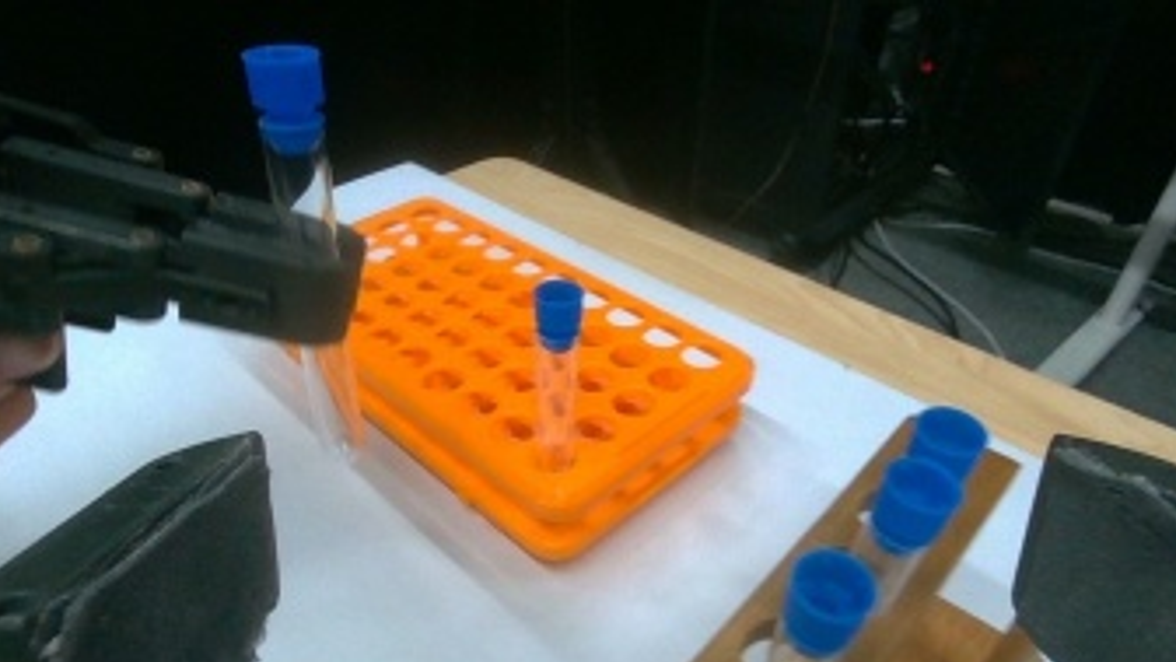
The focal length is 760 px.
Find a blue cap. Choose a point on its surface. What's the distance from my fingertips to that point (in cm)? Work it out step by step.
Where the fingertips would meet: at (625, 463), depth ≈ 11.2 cm
Blue cap: at (831, 583), depth ≈ 14.9 cm
Ahead = object depth - fingertip depth = 14.9 - 11.2 = 3.7 cm
Right of the fingertips ≈ 4.3 cm
Down from the fingertips ≈ 2.6 cm
Distance = √(ahead² + right² + down²) = √(3.7² + 4.3² + 2.6²) = 6.2 cm
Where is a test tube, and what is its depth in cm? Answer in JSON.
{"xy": [558, 292], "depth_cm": 24.0}
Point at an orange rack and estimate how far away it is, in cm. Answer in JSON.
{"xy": [439, 341], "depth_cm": 34.8}
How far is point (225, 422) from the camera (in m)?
0.377
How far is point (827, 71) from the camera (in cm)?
142.0
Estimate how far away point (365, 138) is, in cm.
130.5
